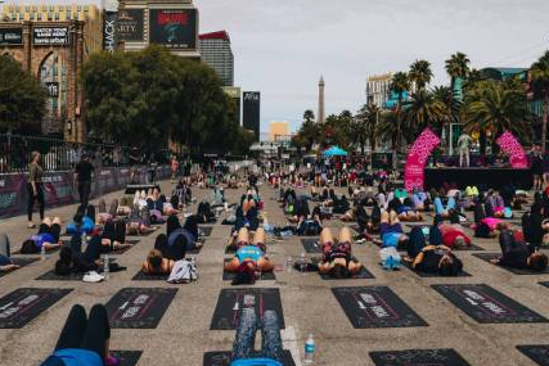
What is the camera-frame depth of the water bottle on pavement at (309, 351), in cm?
733.2
